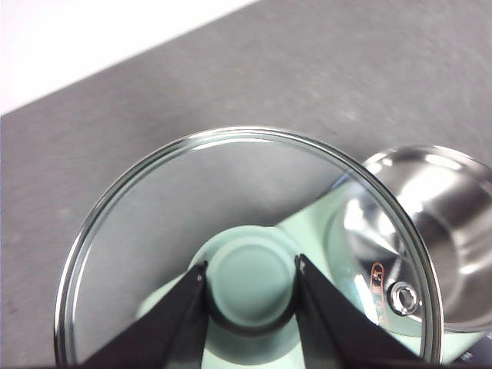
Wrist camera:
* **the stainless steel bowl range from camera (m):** 0.342
